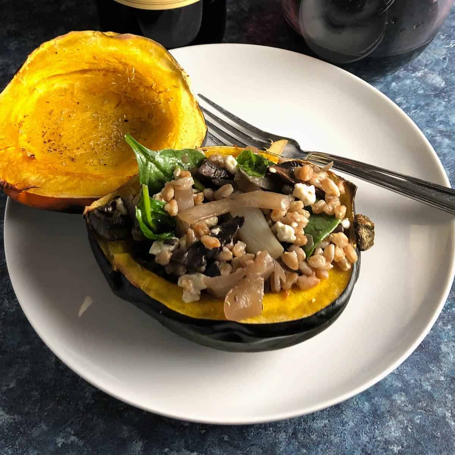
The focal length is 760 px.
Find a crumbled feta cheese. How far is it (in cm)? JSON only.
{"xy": [191, 286], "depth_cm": 37.8}
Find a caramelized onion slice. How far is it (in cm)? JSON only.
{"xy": [236, 204], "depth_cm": 39.5}
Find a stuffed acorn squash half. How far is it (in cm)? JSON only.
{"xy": [232, 244], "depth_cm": 38.7}
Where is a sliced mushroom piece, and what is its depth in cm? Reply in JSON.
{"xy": [111, 220], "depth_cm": 40.1}
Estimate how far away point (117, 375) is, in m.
0.40
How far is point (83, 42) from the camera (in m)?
0.46
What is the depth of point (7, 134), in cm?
44.1
